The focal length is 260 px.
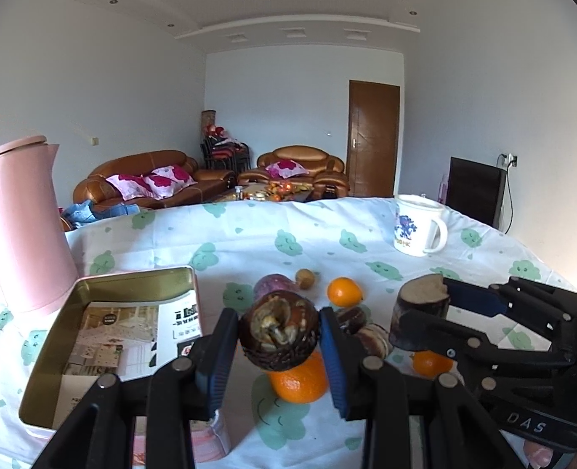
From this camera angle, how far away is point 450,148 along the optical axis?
86.48 inches

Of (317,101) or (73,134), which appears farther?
(317,101)

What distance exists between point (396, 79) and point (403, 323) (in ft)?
15.581

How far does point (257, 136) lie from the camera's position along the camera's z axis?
4.255 m

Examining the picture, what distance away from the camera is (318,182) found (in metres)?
3.384

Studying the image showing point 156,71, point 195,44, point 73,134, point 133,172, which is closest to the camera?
point 73,134

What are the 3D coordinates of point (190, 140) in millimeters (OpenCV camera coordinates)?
(-1635, -1613, 3950)

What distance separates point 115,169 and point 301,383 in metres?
2.874

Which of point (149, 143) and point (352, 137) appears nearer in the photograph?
point (149, 143)

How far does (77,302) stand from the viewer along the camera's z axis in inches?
8.21

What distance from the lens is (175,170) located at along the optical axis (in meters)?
2.875

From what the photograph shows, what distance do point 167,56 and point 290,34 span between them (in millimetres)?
1949

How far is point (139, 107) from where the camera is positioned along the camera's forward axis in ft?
8.684

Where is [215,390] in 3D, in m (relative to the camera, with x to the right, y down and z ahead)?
(-0.023, 0.050, 0.069)

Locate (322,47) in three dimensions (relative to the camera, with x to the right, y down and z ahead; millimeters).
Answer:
(618, -3253, 3586)

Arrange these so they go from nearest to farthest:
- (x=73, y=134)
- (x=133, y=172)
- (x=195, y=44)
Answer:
1. (x=73, y=134)
2. (x=133, y=172)
3. (x=195, y=44)

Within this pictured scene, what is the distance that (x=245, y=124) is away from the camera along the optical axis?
13.828ft

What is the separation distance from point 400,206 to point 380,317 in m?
0.235

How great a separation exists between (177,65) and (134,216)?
4.158 m

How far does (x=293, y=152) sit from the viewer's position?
3879 mm

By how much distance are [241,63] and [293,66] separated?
3.107ft

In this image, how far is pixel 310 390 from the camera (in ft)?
0.507
